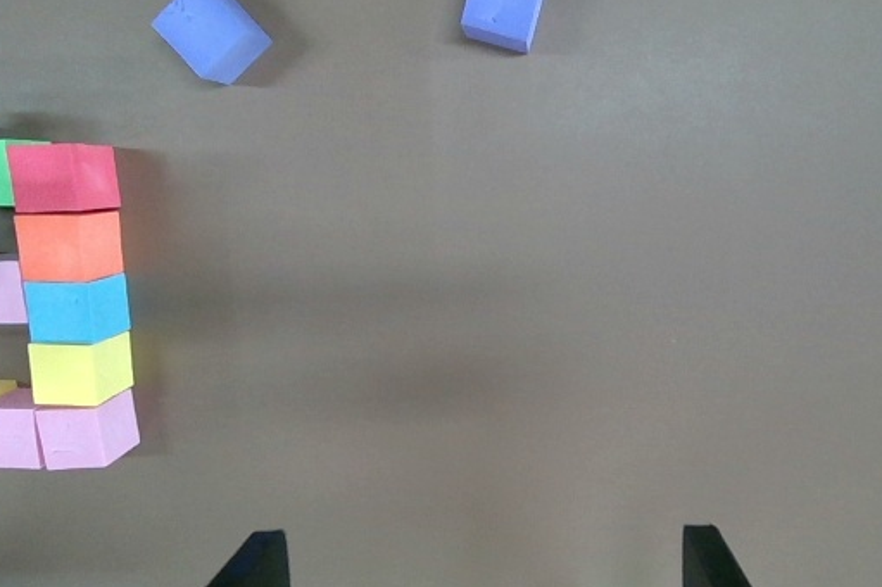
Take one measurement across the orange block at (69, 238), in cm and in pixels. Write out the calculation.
Actual size ≈ 6.1 cm
Edge pixels: (68, 214), (71, 280)
Size in pixels = √((71 − 68)² + (280 − 214)²) = 66 px
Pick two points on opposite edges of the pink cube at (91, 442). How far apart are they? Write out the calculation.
Actual size ≈ 6.0 cm
Edge pixels: (84, 408), (96, 467)
Size in pixels = √((96 − 84)² + (467 − 408)²) = 60 px
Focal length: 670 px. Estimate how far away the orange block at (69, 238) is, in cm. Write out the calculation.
Depth = focal length × actual size / size in pixels = 670 × 6.1 / 66 = 61.9 cm
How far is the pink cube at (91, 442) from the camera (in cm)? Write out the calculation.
Depth = focal length × actual size / size in pixels = 670 × 6.0 / 60 = 67.0 cm
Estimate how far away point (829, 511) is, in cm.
71.6
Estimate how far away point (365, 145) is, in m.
0.647
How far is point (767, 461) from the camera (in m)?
0.705
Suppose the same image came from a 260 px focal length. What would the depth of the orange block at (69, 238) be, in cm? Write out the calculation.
Depth = focal length × actual size / size in pixels = 260 × 6.1 / 66 = 24.0 cm
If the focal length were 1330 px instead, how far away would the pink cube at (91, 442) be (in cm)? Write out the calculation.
Depth = focal length × actual size / size in pixels = 1330 × 6.0 / 60 = 133.0 cm
